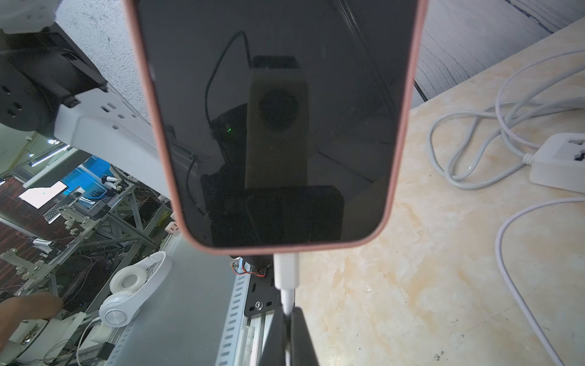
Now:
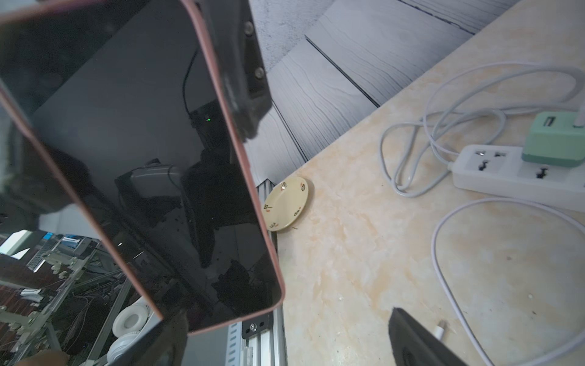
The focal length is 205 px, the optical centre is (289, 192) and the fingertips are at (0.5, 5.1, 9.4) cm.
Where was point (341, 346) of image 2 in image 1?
[365, 343]
